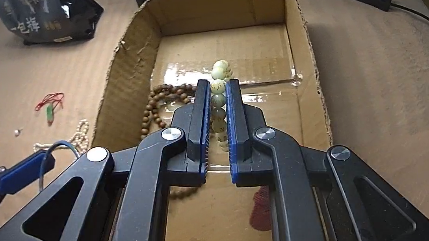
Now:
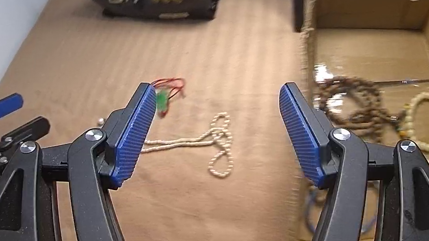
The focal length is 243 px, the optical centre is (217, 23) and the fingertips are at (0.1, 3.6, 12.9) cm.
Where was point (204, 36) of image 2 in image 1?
[82, 55]
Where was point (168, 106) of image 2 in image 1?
[53, 116]
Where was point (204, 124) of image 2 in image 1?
[73, 129]
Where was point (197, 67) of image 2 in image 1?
[74, 82]
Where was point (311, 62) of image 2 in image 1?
[146, 70]
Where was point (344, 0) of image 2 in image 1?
[179, 6]
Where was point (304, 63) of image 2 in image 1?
[109, 75]
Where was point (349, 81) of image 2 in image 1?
[174, 89]
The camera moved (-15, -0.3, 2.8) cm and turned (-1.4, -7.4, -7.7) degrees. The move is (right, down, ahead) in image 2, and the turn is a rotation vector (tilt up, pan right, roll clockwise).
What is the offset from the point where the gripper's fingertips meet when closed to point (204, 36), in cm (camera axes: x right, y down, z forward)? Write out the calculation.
Same point in image 1: (82, 55)
Lens distortion: too large to triangulate
Depth by eye ≈ 32.8 cm
Right of the camera = (x - centre x) × depth / focal length = (204 - 217) × 32.8 / 243 = -1.8 cm
Down from the camera = (y - centre y) × depth / focal length = (36 - 23) × 32.8 / 243 = 1.8 cm
Offset = (right, down, depth) - fingertips = (-1.8, 1.8, 32.8) - (0.1, 3.6, 12.9) = (-1.9, -1.8, 19.9) cm
Between the fingers? no
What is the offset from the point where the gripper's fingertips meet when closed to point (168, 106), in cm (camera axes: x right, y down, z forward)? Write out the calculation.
Same point in image 1: (53, 116)
Lens distortion: too large to triangulate
Depth by eye ≈ 26.7 cm
Right of the camera ≈ -5.7 cm
Down from the camera ≈ 9.6 cm
Offset = (right, down, depth) - fingertips = (-5.7, 9.6, 26.7) - (0.1, 3.6, 12.9) = (-5.8, 6.0, 13.8) cm
Between the fingers? no
